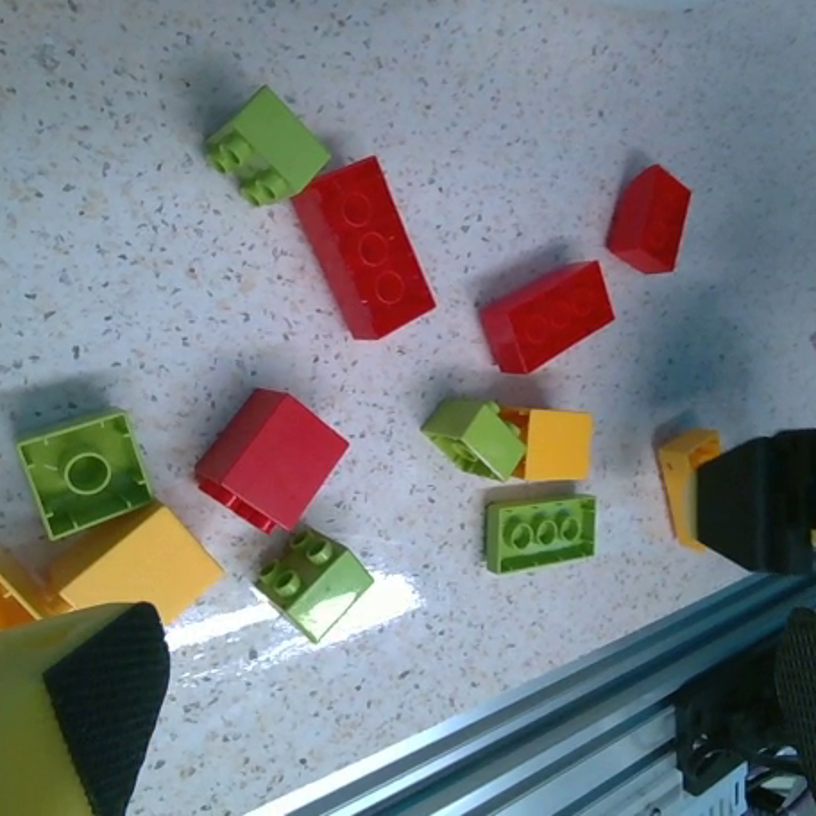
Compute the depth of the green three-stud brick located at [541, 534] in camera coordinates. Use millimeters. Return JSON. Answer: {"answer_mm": 348}
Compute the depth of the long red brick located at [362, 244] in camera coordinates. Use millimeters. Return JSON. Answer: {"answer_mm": 265}
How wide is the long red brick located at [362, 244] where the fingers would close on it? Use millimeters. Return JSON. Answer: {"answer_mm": 35}
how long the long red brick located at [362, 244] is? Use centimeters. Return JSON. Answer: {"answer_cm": 6.4}
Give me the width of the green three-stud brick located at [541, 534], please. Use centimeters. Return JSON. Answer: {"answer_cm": 3.3}
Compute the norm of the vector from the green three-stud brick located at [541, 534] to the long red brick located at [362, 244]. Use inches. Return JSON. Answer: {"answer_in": 6.7}
